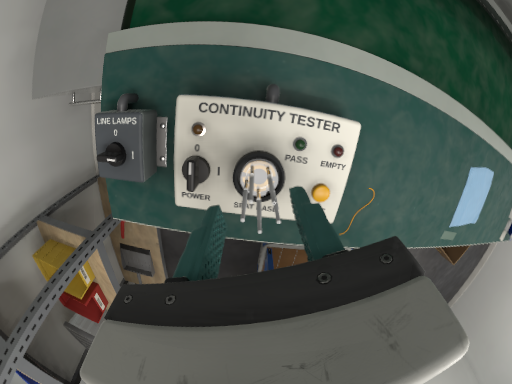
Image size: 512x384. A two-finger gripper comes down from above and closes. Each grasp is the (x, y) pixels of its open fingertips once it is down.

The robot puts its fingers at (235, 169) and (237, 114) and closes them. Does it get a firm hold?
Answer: No

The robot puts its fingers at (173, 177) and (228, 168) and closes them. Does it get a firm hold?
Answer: No

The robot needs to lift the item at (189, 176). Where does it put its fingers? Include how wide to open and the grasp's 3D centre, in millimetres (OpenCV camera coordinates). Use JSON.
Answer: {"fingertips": [[182, 169], [218, 171]], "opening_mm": 41, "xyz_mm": [-59, -23, 212]}

